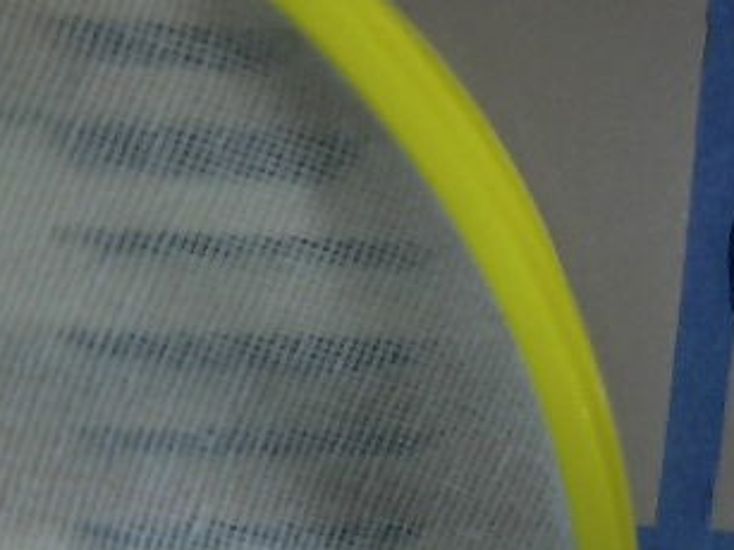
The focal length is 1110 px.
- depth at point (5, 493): 0.17 meters.
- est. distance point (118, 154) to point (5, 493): 0.05 meters.
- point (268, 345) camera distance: 0.17 meters.
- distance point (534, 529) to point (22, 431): 0.08 meters.
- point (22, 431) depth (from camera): 0.17 meters.
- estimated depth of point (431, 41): 0.18 meters.
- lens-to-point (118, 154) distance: 0.16 meters.
